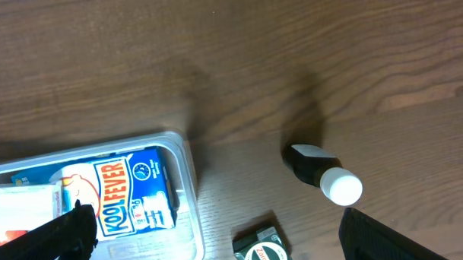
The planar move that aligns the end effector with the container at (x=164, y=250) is 7.5cm to the left and 21.7cm down.
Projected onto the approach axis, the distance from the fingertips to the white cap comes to 10.3cm.
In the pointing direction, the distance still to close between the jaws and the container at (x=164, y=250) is 17.4cm.
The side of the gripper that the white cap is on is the right.
